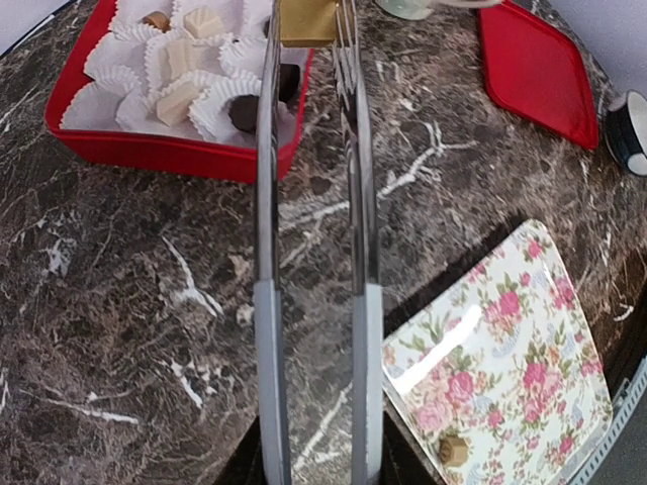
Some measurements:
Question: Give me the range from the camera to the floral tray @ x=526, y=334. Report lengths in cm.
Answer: 27.6 centimetres

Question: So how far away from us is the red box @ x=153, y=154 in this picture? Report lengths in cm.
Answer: 21.0 centimetres

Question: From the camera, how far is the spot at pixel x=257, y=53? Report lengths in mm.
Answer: 249 millimetres

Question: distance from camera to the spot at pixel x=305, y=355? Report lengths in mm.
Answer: 247 millimetres

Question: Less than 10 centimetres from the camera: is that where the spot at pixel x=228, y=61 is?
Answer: No

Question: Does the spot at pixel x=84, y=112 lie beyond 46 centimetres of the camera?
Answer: No

